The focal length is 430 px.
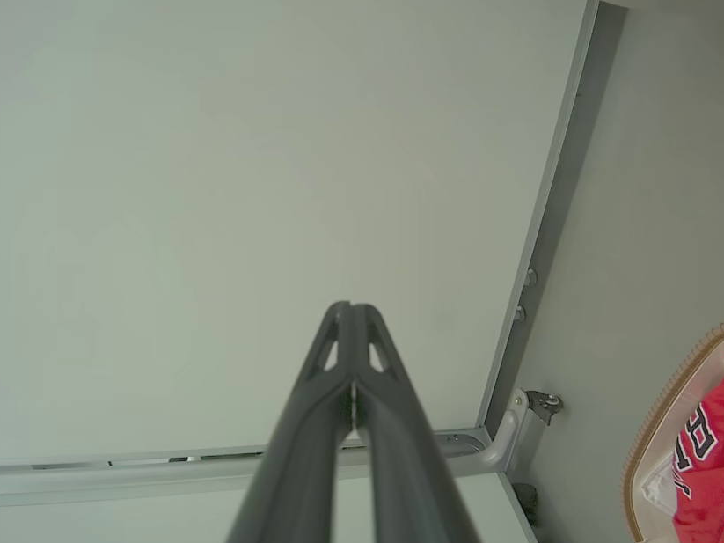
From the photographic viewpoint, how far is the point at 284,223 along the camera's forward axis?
2.327 ft

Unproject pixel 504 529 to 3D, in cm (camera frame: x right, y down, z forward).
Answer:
(26.4, 47.7, 79.7)

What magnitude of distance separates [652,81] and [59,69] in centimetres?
80.5

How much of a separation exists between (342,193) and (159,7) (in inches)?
13.87

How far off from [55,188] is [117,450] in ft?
1.963

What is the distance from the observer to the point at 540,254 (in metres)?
0.889

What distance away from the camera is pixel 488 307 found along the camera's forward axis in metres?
0.854

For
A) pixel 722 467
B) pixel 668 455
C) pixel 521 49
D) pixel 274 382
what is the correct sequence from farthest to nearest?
pixel 274 382 → pixel 521 49 → pixel 668 455 → pixel 722 467

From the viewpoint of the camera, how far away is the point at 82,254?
2.222 feet

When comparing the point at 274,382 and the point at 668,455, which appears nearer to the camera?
the point at 668,455

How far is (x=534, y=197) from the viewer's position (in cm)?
75.0

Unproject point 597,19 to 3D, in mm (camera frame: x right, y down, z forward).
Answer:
(346, -369, 645)

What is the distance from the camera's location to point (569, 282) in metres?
0.798

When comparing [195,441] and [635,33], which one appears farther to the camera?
[195,441]

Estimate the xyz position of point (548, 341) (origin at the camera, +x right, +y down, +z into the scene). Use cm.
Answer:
(36.8, 13.8, 86.9)

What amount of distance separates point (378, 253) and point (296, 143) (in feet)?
0.772

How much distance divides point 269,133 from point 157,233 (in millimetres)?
246

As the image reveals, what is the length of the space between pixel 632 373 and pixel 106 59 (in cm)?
86.5

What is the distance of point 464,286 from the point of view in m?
0.823

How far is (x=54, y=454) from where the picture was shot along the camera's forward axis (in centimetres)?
89.1

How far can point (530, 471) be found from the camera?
36.96 inches

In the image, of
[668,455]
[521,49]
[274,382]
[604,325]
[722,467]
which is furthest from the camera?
[274,382]

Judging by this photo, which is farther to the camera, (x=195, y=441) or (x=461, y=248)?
(x=195, y=441)
